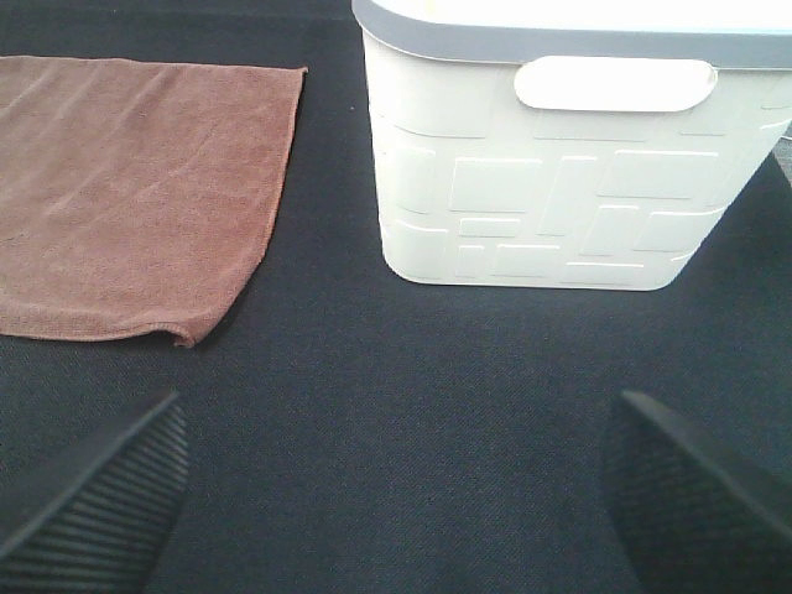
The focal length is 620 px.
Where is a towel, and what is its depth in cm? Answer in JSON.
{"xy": [130, 191], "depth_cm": 46.6}
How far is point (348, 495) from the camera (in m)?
0.330
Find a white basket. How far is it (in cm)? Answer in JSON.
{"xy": [557, 186], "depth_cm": 33.8}
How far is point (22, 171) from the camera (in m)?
0.476
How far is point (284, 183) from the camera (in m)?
0.474
